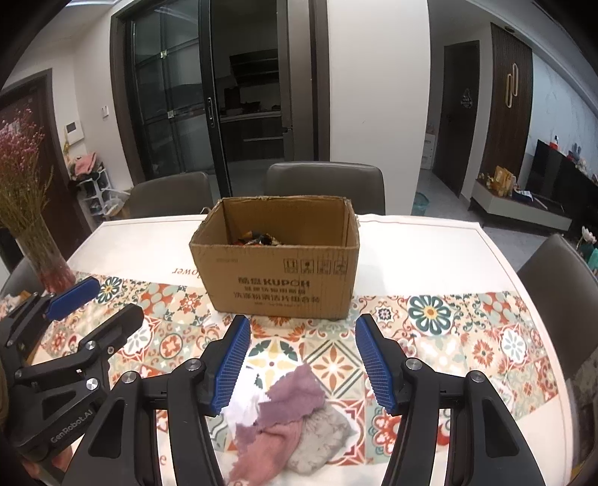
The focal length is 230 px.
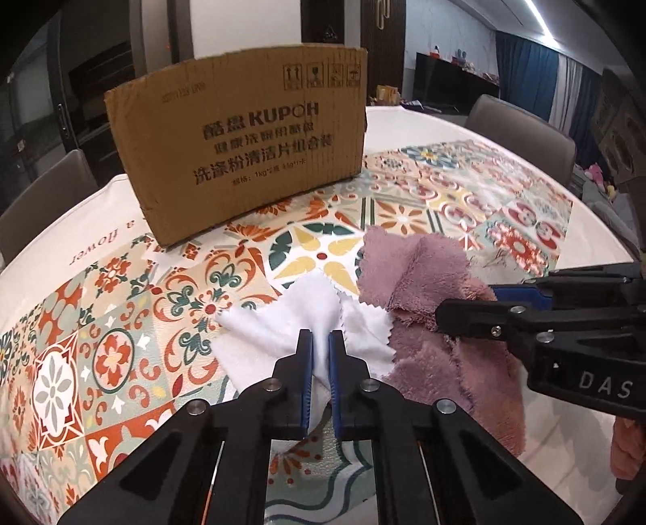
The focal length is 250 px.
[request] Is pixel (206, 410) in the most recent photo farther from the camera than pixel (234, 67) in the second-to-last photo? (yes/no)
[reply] no
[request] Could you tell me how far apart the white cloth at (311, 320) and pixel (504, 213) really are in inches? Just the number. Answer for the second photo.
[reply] 10.8
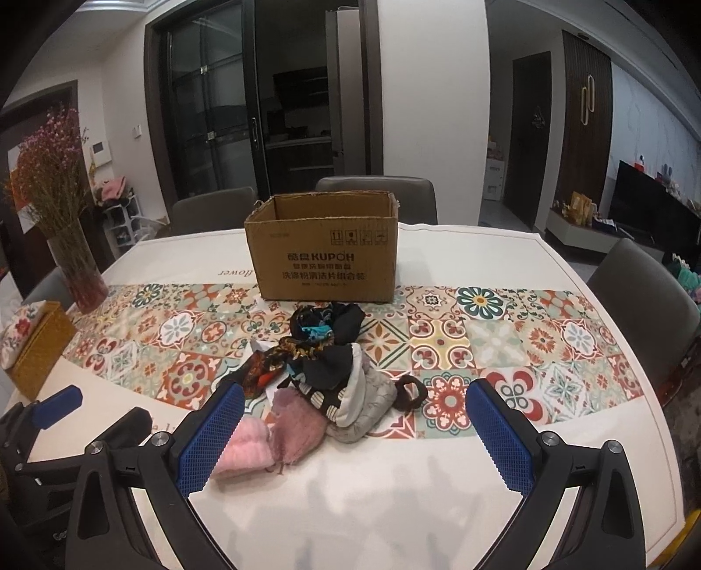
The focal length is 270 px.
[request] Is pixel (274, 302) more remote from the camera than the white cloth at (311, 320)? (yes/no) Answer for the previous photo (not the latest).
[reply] yes
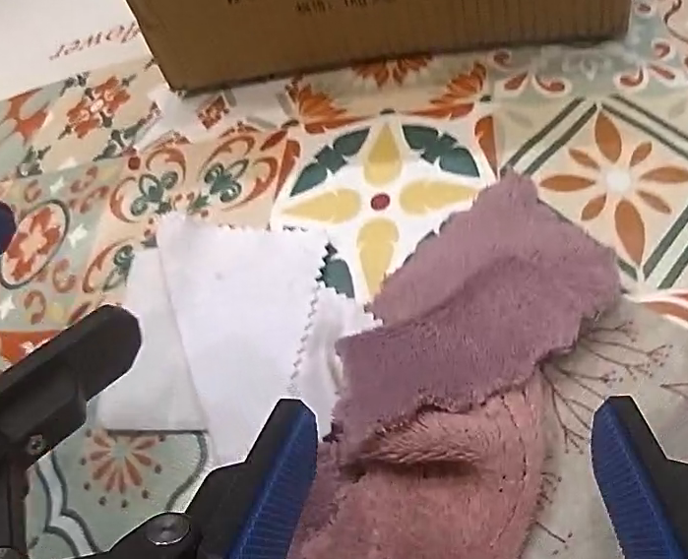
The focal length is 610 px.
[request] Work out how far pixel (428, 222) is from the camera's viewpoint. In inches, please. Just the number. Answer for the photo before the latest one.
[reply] 29.8
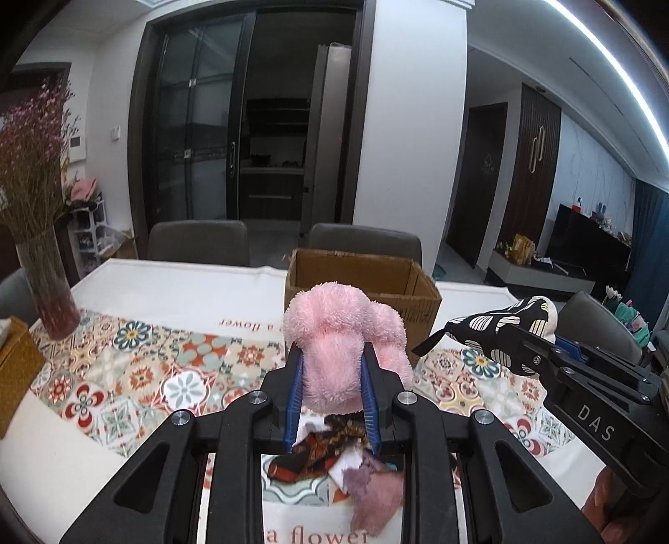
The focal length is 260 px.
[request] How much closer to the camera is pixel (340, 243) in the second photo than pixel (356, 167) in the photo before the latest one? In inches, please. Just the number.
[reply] 1.8
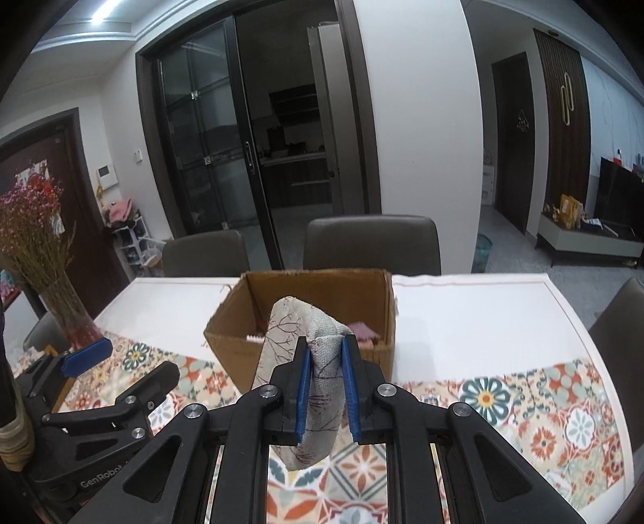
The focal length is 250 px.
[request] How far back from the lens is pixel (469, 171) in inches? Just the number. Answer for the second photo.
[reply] 12.3
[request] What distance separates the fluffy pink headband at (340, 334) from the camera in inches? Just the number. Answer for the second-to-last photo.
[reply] 4.3
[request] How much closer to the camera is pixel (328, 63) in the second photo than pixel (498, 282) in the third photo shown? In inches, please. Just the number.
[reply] 13.1
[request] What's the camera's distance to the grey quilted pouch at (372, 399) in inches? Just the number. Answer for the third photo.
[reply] 11.0
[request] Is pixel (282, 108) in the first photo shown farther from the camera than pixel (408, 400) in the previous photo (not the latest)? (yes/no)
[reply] yes
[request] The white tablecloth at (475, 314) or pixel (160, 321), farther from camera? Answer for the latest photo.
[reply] pixel (160, 321)
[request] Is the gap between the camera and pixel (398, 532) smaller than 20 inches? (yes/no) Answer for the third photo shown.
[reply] yes
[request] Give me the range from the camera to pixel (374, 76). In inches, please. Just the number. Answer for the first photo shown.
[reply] 39.3
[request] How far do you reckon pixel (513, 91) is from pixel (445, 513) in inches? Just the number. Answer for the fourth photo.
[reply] 7.1
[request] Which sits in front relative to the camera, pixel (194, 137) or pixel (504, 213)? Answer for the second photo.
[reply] pixel (194, 137)
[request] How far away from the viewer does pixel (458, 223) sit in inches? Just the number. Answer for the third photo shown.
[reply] 59.5
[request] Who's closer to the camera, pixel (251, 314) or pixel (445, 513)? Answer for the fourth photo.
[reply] pixel (445, 513)
